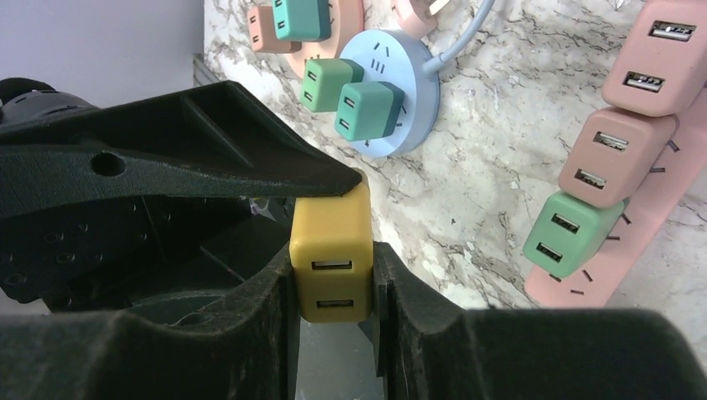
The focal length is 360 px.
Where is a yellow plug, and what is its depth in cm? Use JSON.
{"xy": [332, 228], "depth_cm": 11.1}
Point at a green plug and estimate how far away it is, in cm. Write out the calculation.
Position in the image: (330, 72)
Endpoints: (331, 59), (331, 111)
Size in pixels = 111 - 59 = 52 px
Physical size ≈ 4.2 cm
Distance = focal length · physical size / size in pixels = 360 · 4.2 / 52 = 29.1 cm
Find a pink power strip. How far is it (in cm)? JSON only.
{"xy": [585, 289], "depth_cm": 21.4}
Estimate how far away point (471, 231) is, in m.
0.302
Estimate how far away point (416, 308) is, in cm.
7.8
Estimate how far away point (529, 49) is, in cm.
23.4
